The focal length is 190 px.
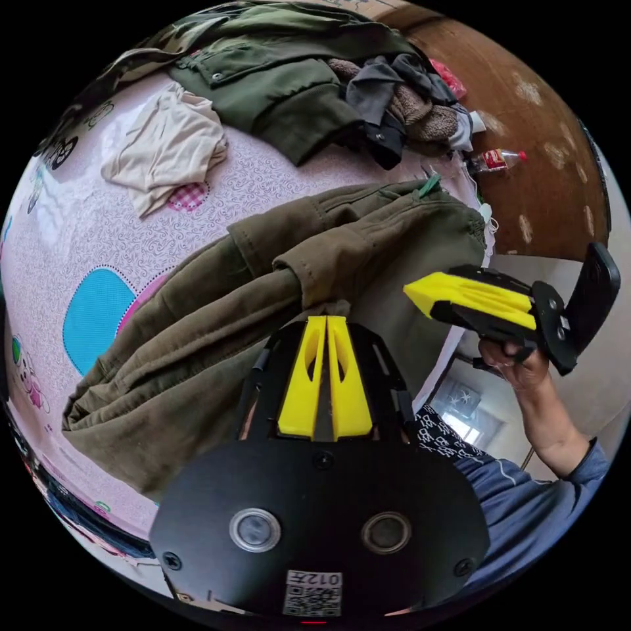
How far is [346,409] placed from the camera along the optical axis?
0.224 feet

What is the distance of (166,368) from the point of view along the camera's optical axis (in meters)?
0.11

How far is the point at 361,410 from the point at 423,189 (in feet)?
0.88

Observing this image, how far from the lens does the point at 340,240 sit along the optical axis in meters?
0.14

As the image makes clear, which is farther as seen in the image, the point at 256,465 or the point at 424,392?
the point at 424,392

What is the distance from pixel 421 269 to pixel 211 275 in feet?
0.85

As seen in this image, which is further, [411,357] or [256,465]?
[411,357]

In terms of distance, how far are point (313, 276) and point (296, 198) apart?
12.4 centimetres

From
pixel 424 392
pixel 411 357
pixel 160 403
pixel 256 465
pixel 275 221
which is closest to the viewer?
pixel 256 465

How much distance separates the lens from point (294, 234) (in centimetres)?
14.7

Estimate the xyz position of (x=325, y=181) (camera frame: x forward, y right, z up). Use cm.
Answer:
(19.3, 0.9, 17.4)

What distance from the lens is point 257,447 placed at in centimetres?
4.9

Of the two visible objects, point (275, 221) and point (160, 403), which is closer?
point (160, 403)

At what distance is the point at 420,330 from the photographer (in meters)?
0.27

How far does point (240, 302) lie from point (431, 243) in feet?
0.91

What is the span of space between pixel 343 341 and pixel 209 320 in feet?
0.29

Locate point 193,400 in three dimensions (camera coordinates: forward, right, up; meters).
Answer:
(0.110, -0.090, -0.058)

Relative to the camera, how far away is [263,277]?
123 mm

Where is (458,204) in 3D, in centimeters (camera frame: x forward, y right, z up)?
(22.8, 24.8, 20.5)

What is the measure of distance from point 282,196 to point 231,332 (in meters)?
0.16

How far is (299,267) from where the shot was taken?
12.2cm

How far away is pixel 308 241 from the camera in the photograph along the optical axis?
13.1 centimetres

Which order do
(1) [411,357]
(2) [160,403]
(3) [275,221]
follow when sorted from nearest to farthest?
1. (2) [160,403]
2. (3) [275,221]
3. (1) [411,357]
